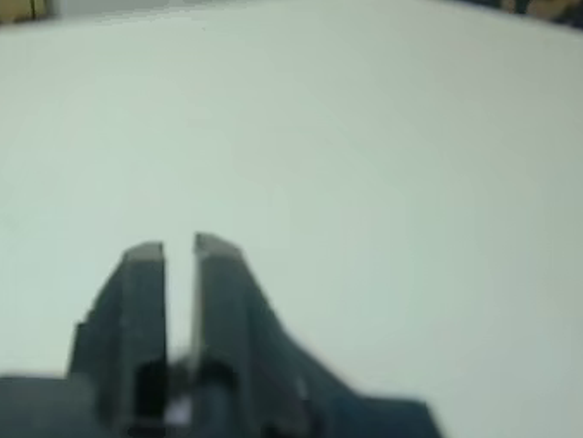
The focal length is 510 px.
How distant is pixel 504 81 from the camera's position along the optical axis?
486 mm

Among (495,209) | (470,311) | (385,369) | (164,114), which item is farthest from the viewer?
(164,114)

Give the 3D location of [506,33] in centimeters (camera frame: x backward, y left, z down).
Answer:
(-65.4, -22.6, -19.7)

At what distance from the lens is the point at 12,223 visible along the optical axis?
0.711 feet

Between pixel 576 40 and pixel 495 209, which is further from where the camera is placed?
pixel 576 40

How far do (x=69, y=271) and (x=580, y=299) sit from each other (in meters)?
0.20

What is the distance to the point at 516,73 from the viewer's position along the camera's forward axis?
513mm

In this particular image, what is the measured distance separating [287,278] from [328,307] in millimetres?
22

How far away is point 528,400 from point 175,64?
0.39m

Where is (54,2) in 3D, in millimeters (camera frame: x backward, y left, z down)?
(-2352, 1093, -1013)

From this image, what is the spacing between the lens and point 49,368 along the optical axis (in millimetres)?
144

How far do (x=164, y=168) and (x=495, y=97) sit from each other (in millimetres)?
276

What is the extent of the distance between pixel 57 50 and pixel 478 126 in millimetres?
368

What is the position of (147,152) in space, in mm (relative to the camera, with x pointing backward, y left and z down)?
(-300, 84, -40)

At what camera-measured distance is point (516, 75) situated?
50.7 centimetres

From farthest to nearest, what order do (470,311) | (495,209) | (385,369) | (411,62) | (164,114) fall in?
(411,62) > (164,114) > (495,209) > (470,311) > (385,369)

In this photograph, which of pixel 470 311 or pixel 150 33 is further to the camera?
pixel 150 33

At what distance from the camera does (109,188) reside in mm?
256

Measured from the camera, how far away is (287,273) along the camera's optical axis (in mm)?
210

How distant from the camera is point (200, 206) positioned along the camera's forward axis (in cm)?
25.1

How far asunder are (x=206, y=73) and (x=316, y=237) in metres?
0.26

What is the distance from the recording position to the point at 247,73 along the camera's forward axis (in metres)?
0.45

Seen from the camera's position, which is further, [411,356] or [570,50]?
[570,50]
